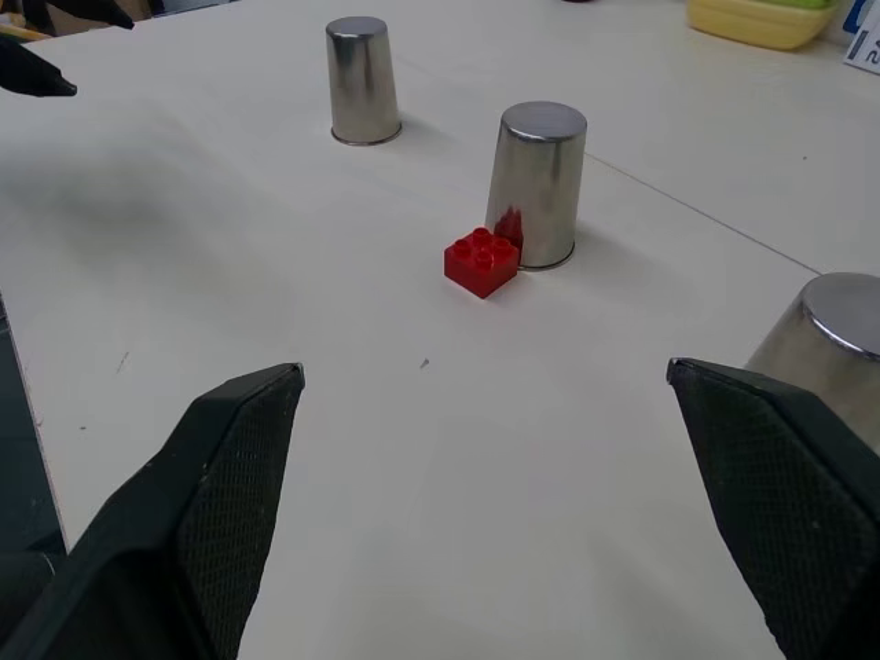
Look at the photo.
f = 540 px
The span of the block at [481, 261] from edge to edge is 1.4 in.
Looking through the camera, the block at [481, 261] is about 11.1 in away.
